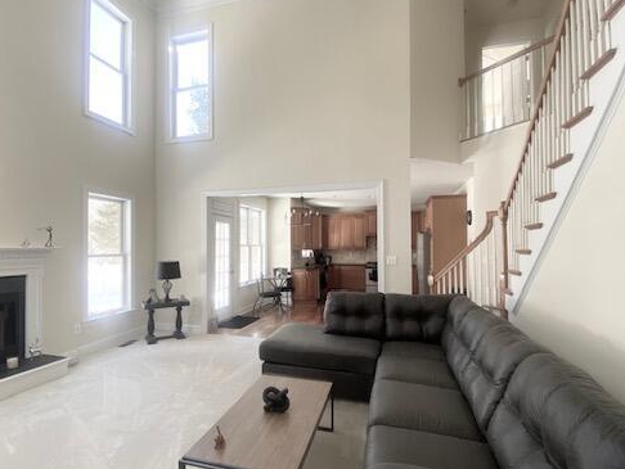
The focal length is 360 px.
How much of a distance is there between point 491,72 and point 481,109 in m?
0.95

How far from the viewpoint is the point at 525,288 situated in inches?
124

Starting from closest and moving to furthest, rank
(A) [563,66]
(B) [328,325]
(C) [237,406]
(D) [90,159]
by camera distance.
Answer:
(C) [237,406] → (A) [563,66] → (B) [328,325] → (D) [90,159]

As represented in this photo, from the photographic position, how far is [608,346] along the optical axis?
6.86 ft

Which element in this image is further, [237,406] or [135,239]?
[135,239]

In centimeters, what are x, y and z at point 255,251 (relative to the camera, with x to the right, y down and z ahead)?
(-134, 39, 826)

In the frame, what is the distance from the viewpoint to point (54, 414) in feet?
9.14

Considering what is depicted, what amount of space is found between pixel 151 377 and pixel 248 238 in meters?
4.51

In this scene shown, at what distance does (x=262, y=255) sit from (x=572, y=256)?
22.3ft

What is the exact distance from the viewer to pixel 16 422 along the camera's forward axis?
2.65 meters

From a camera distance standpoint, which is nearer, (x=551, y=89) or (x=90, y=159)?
(x=551, y=89)

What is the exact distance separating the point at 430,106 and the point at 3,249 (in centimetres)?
520

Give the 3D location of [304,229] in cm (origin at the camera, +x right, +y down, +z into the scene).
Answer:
(-23, -12, 897)

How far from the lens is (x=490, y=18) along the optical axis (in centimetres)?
630

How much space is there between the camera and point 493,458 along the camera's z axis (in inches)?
67.1

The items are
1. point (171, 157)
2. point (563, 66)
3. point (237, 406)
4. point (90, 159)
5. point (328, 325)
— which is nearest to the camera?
point (237, 406)

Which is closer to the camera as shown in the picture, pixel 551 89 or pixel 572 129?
pixel 572 129

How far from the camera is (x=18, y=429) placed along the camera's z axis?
8.35ft

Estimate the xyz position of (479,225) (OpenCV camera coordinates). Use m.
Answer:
(2.39, -0.13, 5.39)

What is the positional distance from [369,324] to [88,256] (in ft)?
11.8

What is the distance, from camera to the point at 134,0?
5330 millimetres

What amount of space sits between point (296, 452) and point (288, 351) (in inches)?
60.5

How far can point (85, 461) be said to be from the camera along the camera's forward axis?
219cm
